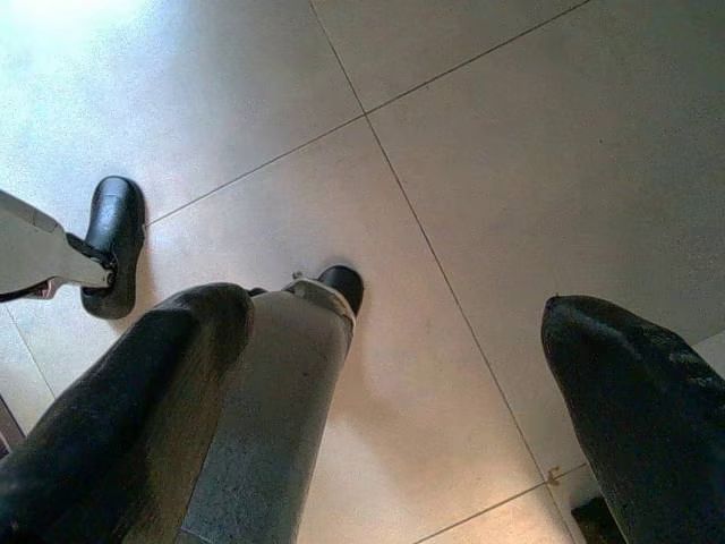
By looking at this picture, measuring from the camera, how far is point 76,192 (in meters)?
0.626

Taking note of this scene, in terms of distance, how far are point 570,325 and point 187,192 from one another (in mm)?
608

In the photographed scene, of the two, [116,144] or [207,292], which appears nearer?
[207,292]

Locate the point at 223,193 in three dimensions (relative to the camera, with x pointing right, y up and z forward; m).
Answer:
(-0.187, 0.100, 0.617)

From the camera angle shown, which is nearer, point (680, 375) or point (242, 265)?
point (680, 375)

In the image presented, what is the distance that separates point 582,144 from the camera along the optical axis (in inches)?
23.20

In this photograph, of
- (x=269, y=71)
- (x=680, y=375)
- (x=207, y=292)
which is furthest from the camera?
(x=269, y=71)

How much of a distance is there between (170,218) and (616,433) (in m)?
0.633

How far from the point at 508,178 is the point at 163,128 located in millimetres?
460

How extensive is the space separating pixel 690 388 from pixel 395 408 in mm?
594

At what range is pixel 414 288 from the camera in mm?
616

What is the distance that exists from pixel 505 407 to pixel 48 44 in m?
0.783

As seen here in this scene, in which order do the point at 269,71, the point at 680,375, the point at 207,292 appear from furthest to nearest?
the point at 269,71, the point at 207,292, the point at 680,375

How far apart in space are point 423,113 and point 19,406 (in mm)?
689

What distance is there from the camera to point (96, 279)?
0.561 metres

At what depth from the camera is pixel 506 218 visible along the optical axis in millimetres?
601

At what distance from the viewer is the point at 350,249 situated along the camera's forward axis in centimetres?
61.6

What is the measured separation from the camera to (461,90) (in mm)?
588

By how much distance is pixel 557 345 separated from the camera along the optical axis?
0.307 ft

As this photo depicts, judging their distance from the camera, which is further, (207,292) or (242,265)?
(242,265)

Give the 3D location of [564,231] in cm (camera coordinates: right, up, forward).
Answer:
(26.4, 4.7, 59.9)

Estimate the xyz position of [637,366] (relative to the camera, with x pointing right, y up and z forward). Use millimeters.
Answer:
(42, -15, 69)

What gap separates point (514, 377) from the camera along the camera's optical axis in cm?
62.1
